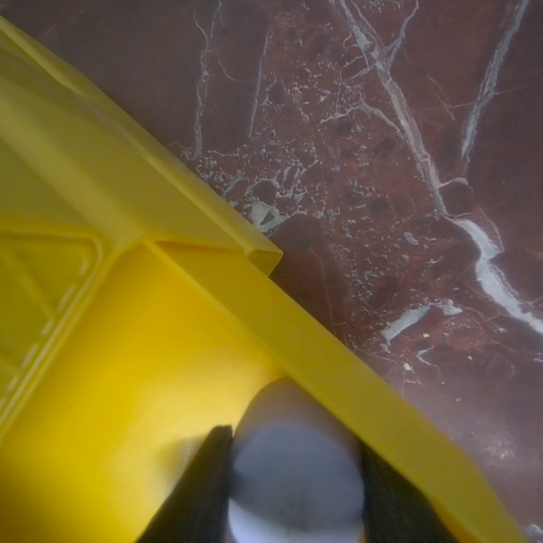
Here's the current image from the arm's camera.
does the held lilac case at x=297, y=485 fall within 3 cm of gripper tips yes
